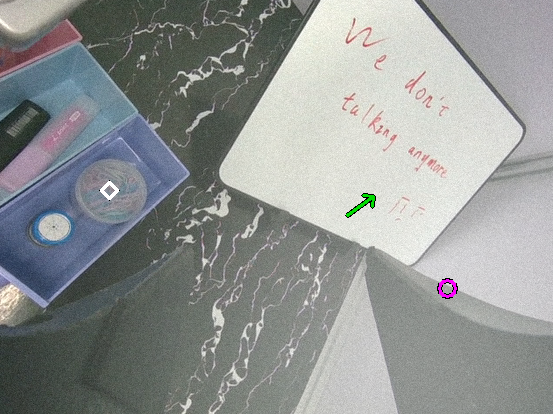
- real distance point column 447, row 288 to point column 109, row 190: 308 mm
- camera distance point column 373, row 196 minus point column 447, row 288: 408 mm
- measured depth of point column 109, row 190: 323 mm
